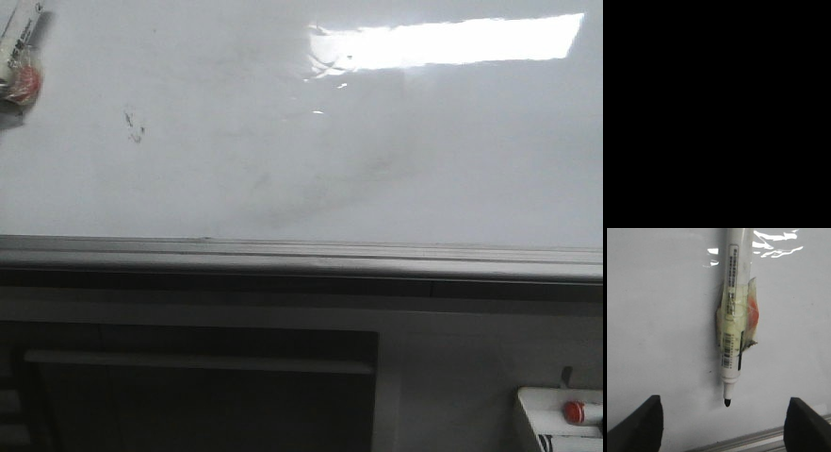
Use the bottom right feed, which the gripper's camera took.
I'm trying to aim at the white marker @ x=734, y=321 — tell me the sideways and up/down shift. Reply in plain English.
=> Needs 7 mm right and 29 mm up to point at the white marker @ x=734, y=321.
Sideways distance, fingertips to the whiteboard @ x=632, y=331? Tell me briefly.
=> From here, 61 mm left.
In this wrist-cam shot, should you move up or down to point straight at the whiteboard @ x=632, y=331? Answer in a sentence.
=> That's a move up.
